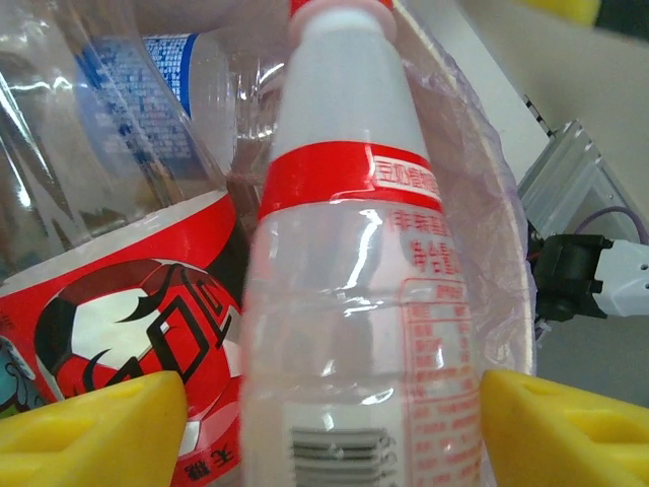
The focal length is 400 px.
Please estimate the fingertips' distance from the football-label bottle at <122, 326>. Roughly is fine. Answer: 51 millimeters
Aligning with the red-banded bottle at <354, 263>. Lateral correction? Vertical correction? Roughly is fine. Answer: Right by 4 millimeters, then up by 35 millimeters
